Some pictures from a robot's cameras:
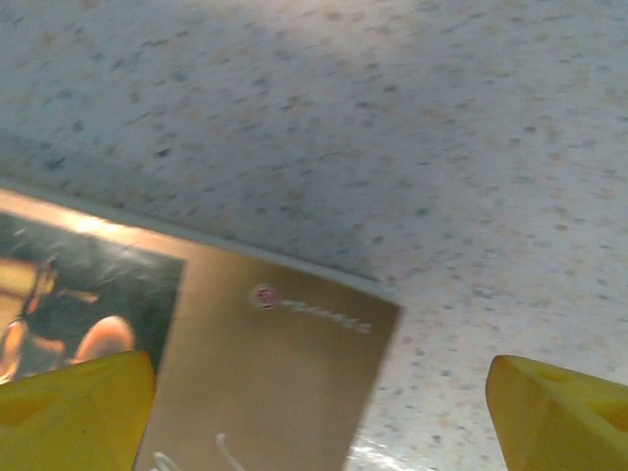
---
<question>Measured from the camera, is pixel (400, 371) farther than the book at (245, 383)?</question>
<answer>Yes.</answer>
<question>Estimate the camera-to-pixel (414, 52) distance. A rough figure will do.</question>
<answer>131 millimetres.</answer>
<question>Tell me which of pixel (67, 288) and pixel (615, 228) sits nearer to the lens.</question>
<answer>Pixel (67, 288).</answer>
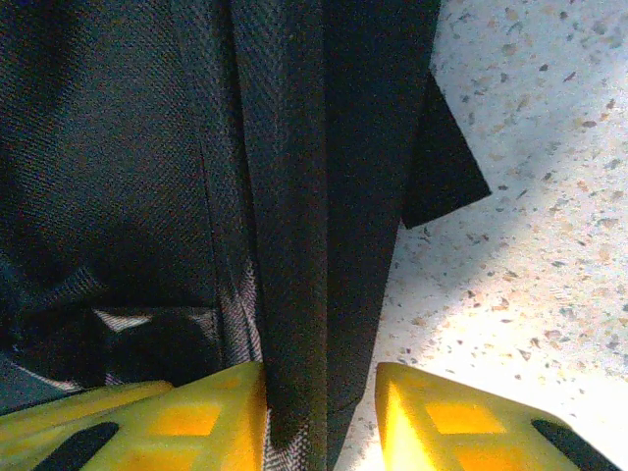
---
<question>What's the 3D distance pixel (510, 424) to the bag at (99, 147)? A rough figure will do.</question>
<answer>141 millimetres.</answer>
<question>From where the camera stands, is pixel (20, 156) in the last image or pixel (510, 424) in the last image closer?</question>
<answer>Pixel (510, 424) in the last image.</answer>
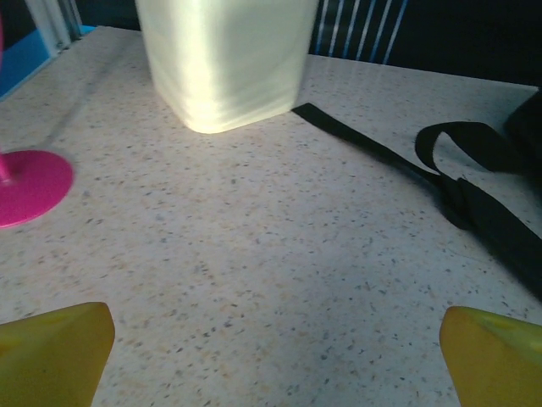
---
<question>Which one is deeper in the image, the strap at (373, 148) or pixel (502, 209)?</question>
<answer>The strap at (373, 148).</answer>
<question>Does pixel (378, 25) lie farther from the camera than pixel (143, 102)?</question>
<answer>Yes.</answer>
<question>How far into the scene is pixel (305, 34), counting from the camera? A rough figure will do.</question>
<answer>273 millimetres.</answer>
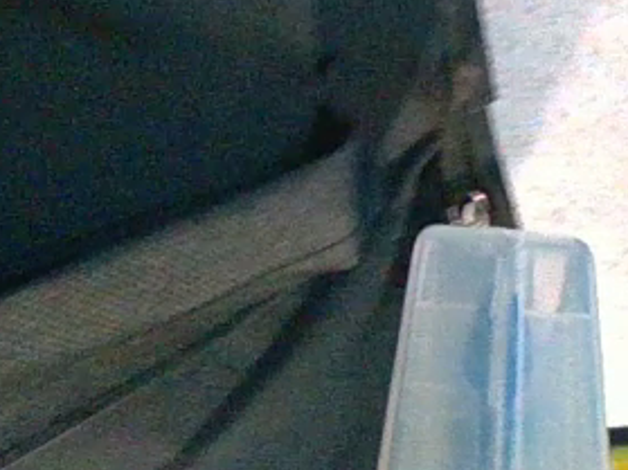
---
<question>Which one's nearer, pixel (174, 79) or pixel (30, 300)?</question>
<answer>Pixel (30, 300).</answer>
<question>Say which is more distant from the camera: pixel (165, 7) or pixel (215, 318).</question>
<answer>Pixel (215, 318).</answer>
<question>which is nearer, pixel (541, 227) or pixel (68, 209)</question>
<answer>Pixel (68, 209).</answer>
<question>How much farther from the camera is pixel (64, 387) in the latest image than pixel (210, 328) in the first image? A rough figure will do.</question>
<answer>66 millimetres.</answer>
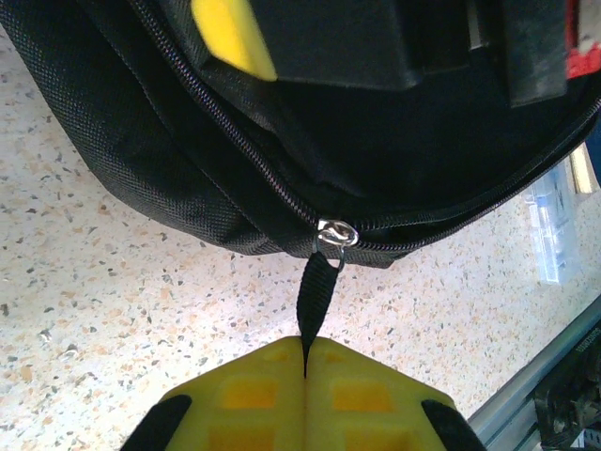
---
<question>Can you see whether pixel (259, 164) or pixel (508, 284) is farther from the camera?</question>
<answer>Pixel (508, 284).</answer>
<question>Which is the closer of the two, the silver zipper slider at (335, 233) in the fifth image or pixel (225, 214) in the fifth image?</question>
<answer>The silver zipper slider at (335, 233) in the fifth image.</answer>
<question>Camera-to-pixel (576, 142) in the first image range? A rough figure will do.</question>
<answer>139 millimetres.</answer>
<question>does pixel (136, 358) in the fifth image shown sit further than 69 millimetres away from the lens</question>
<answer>Yes.</answer>
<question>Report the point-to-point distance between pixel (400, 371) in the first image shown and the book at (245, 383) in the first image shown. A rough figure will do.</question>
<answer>59 millimetres.</answer>
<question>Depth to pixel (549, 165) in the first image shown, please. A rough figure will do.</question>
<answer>139 millimetres.</answer>
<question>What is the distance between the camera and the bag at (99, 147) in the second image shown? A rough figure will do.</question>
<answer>131 millimetres.</answer>
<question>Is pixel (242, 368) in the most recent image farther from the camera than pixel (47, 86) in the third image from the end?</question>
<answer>No.</answer>
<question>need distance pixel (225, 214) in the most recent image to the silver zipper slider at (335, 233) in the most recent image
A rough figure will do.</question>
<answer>40 millimetres.</answer>
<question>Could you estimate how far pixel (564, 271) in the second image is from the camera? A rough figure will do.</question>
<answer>98 millimetres.</answer>
